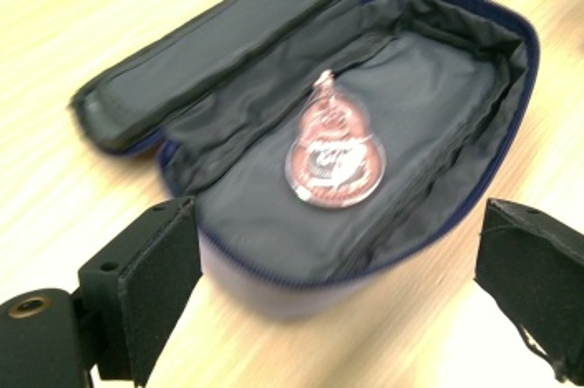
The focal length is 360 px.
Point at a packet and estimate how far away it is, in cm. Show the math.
Location: (334, 151)
Edges: (299, 131), (385, 163)
Size in the image = √((385 − 299)² + (163 − 131)²) = 92 px
Real size ≈ 5.4 cm
Distance = focal length × real size / size in the image = 360 × 5.4 / 92 = 21.1 cm
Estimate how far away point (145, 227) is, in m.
0.080
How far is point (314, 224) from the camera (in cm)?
19.2
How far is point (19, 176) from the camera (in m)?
0.223
